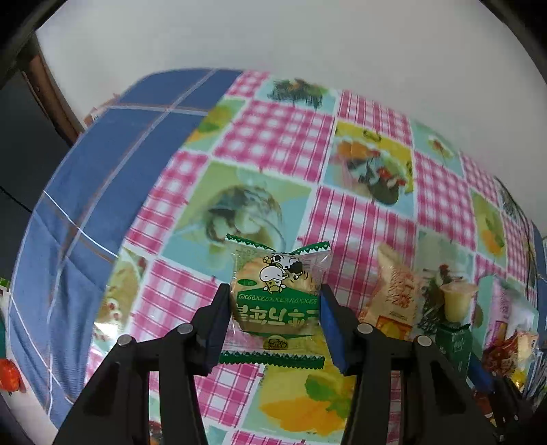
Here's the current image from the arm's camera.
<question>camera to the round pastry packet at (x=279, y=301) distance pls
Measure in centimetres. A rough figure will do. Just the number.</question>
<answer>9</answer>
<question>Would you say pixel (x=182, y=138) lies more than 55cm from where the camera is? Return a boolean.</question>
<answer>false</answer>
<question>From where this photo was taken, how far away is the bench at (x=284, y=130)? Measure in centimetres. A rough figure will do. Just the number.</question>
<answer>23</answer>
<question>Pixel (x=145, y=239) nearer to the lens than pixel (x=139, y=364)? Return a boolean.</question>
<answer>false</answer>
<question>checking depth order, pixel (x=295, y=198) or pixel (x=237, y=122) nearer the camera?</question>
<answer>pixel (x=295, y=198)</answer>
<question>From the camera's point of view, is pixel (x=213, y=310) more than 5.5cm away? Return a boolean.</question>
<answer>true</answer>
<question>what is distance between the bench at (x=284, y=130) and the round pastry packet at (x=279, y=301)
Measure in centimetres. A rough figure will do. Just the number.</question>
<answer>21</answer>
<question>i need the depth for pixel (x=165, y=153)
Measure in centimetres. A rough figure will do. Just the number.</question>
<answer>22</answer>
